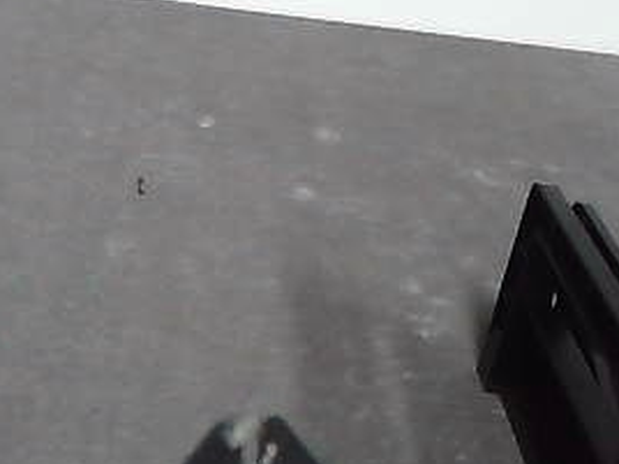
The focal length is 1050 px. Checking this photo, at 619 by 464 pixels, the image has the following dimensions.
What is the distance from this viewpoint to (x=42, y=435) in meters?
0.33

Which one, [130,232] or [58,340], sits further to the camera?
[130,232]

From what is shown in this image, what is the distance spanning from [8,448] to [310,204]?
0.21 m

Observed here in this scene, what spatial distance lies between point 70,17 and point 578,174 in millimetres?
331

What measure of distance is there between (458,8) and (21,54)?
31.9 centimetres

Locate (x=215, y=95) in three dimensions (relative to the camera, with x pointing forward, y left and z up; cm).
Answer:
(59.0, 5.3, 7.7)

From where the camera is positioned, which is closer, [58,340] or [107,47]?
[58,340]

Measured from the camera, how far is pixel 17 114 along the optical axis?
527 millimetres

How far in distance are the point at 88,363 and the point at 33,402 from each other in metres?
0.03

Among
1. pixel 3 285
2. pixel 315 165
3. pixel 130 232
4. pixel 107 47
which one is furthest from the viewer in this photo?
pixel 107 47

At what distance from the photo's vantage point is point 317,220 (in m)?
0.48

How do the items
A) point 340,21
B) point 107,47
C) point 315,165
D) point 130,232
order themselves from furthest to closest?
point 340,21, point 107,47, point 315,165, point 130,232

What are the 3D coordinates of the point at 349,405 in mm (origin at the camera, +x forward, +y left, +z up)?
(364, -14, -60)

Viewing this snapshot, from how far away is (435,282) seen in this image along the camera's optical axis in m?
0.45

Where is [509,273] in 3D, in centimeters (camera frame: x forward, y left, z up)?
(37.4, -7.0, -1.5)

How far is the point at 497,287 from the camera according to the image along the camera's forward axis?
1.484 feet

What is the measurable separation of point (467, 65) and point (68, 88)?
0.28 m

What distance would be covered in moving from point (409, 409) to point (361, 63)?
35.1 centimetres

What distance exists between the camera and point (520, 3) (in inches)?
29.72

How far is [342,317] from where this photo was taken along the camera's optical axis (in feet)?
1.35

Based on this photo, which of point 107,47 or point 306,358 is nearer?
point 306,358

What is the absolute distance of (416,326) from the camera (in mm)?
414

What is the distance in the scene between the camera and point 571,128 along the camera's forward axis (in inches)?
24.87
